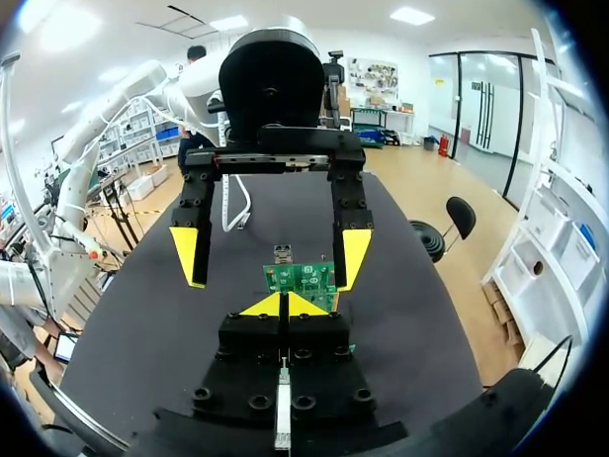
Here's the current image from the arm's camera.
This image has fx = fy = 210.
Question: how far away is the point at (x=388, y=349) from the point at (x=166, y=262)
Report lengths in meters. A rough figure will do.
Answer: 0.4

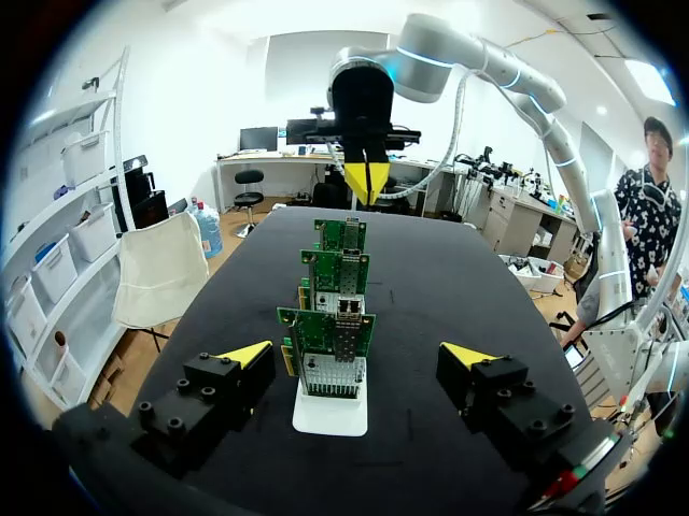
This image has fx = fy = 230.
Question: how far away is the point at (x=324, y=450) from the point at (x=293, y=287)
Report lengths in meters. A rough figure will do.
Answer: 0.3

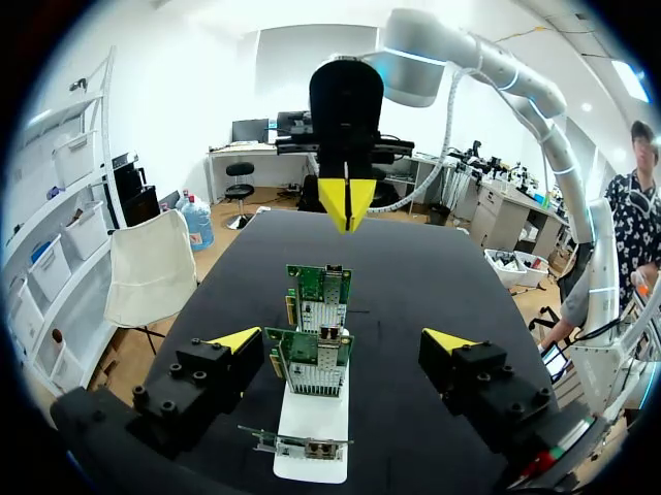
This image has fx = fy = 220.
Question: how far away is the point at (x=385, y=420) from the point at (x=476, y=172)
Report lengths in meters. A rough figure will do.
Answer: 2.2

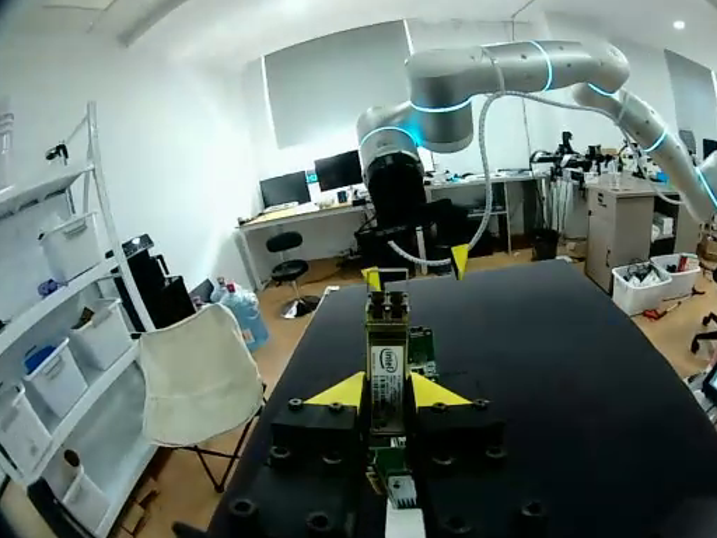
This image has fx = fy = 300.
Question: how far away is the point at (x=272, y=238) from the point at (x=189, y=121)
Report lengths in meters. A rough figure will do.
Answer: 1.4

